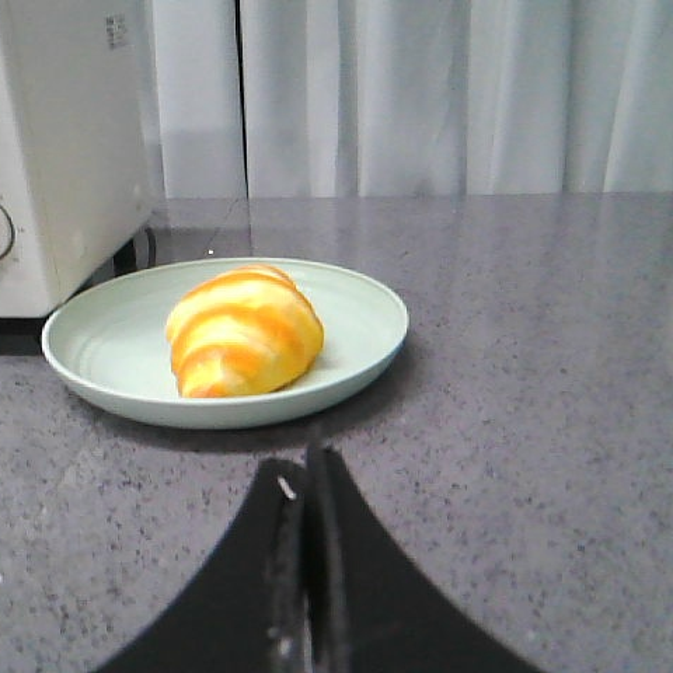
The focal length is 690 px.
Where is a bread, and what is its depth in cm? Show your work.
Pixel: (244, 332)
Edge pixels: (172, 357), (313, 310)
Size in the image = sqrt((313 - 172)**2 + (357 - 310)**2) = 149 px
Actual size ~ 7.5 cm
Distance from the camera = focal length * actual size / size in the image = 690 * 7.5 / 149 = 34.7 cm
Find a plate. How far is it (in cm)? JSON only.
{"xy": [104, 344], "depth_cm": 39.7}
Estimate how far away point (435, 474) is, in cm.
28.7
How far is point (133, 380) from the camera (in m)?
0.36
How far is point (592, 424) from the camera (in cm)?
31.9
